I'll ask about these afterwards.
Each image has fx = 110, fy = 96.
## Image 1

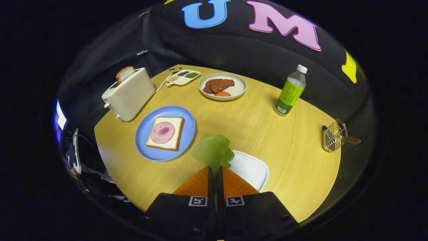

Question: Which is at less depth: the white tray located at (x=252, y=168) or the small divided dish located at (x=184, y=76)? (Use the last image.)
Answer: white tray

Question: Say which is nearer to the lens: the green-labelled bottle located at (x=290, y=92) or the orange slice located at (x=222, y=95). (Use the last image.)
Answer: green-labelled bottle

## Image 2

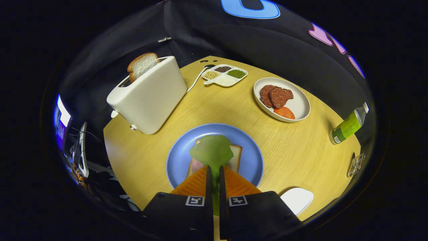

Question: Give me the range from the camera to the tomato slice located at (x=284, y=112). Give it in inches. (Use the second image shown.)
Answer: 10.9

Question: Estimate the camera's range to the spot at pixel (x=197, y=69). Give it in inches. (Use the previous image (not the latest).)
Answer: 23.5

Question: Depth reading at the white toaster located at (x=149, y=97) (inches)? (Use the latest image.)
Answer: 8.3

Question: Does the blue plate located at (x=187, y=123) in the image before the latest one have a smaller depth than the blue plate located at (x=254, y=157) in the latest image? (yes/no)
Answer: No.

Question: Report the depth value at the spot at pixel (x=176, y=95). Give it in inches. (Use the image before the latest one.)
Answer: 17.0

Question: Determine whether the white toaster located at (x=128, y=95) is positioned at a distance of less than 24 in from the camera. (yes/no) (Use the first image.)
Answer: Yes.

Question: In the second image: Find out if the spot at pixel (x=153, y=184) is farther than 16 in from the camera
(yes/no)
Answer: No.

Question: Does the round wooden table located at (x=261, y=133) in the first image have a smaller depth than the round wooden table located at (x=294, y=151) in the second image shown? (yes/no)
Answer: No.

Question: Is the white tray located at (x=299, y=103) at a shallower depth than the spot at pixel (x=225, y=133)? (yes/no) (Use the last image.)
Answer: No.

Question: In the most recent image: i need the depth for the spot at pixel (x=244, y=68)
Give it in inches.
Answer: 17.4

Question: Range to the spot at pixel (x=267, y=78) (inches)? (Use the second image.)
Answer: 13.4

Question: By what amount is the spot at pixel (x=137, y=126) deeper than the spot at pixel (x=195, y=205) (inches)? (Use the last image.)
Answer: 6.5

